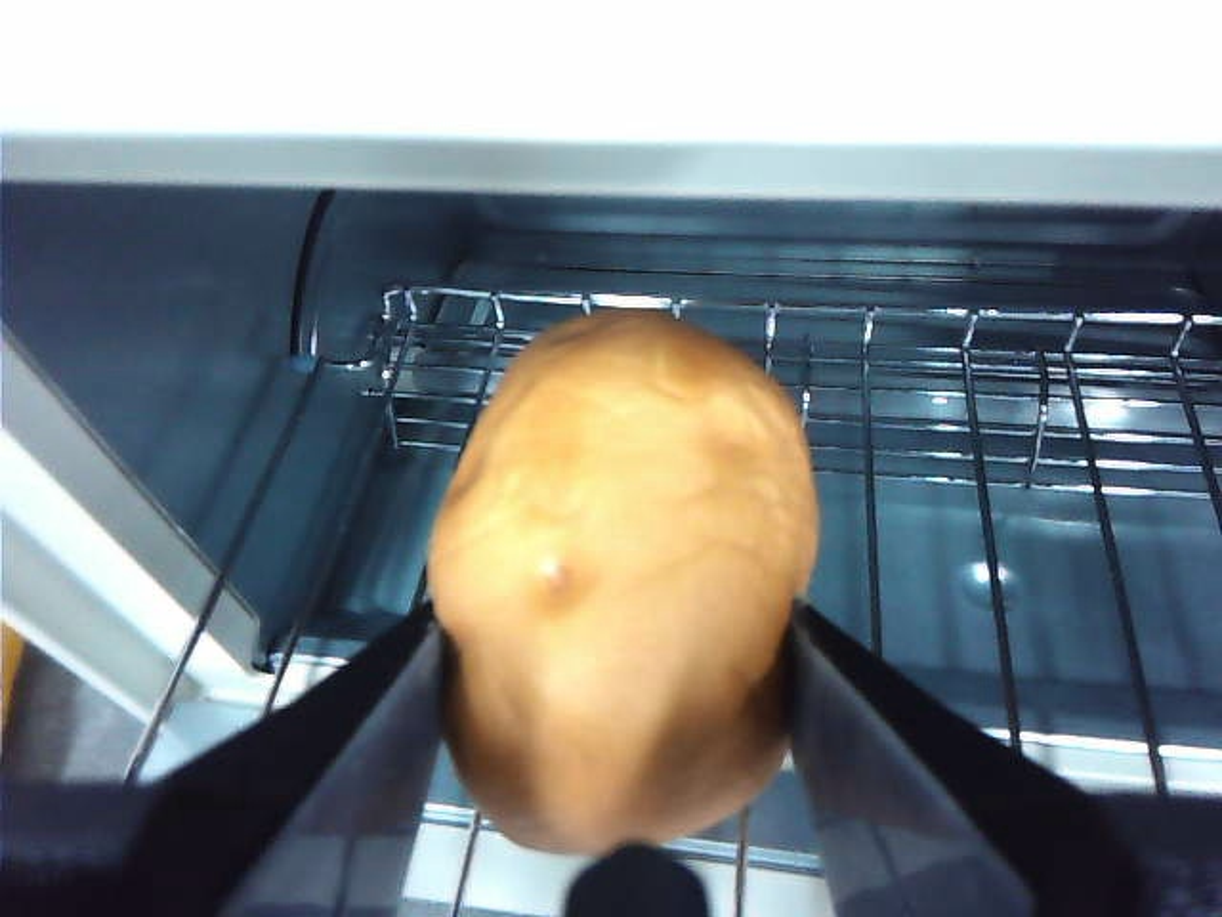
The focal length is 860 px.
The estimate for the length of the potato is 7.6 cm.
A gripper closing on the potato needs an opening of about 5.0 cm.
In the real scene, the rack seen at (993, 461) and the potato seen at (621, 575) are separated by 18.9 cm, point to point.
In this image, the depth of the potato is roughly 10.5 cm.
